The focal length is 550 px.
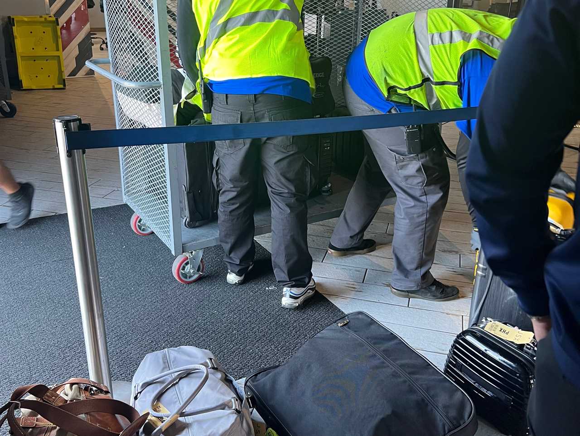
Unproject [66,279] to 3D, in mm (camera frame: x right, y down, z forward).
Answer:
(-1068, 293, 2643)

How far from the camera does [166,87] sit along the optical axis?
226cm

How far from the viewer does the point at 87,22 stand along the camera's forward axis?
26.9ft

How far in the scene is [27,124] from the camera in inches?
213

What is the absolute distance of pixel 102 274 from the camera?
272 cm

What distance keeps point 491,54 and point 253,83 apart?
88 cm

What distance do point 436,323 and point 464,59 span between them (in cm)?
112

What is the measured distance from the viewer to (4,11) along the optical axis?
679 centimetres

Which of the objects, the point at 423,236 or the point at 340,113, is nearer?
the point at 423,236

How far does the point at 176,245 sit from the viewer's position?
99.3 inches

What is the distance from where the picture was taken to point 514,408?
64.2 inches

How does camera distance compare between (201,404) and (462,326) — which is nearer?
(201,404)

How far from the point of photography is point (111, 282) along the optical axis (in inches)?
104

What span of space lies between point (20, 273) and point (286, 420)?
178 cm

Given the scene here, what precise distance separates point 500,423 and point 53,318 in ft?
5.84

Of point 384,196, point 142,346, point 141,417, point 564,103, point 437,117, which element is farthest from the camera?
point 384,196

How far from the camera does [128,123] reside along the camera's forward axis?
108 inches

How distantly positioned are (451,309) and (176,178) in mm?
1377

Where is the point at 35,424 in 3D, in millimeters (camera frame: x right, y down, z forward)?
(-559, 455, 1212)

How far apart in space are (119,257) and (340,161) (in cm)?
144

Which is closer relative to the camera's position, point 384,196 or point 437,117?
point 437,117

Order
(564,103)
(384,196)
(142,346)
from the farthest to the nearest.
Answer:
(384,196) → (142,346) → (564,103)

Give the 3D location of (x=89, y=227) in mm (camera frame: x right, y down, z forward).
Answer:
(-542, 26, 1496)
